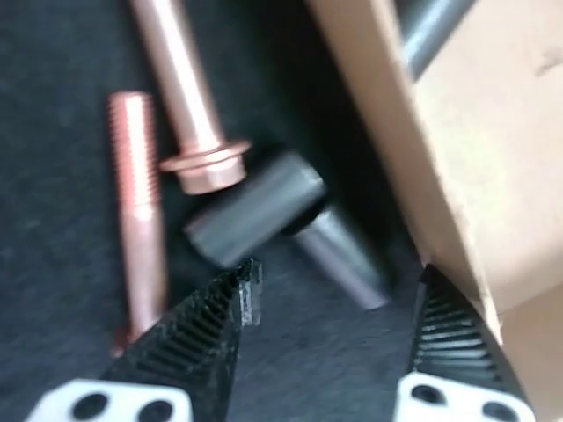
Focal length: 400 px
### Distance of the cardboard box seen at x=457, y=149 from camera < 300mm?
Yes

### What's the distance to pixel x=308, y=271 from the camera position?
In camera coordinates, pixel x=308, y=271 has a depth of 130mm.

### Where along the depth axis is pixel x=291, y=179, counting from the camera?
The distance from the camera to pixel x=291, y=179 comes out to 106mm.

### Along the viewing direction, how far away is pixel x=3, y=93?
Pixel x=3, y=93 sits 92mm from the camera.

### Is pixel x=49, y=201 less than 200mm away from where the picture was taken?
Yes

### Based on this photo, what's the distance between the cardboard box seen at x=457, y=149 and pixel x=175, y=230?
The cardboard box seen at x=457, y=149 and pixel x=175, y=230 are 91mm apart.

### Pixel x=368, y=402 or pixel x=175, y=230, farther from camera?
Checking pixel x=368, y=402 against pixel x=175, y=230, the farther from the camera turns out to be pixel x=368, y=402.

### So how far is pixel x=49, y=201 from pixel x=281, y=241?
The straight-line distance between pixel x=49, y=201 and pixel x=281, y=241 is 65mm.

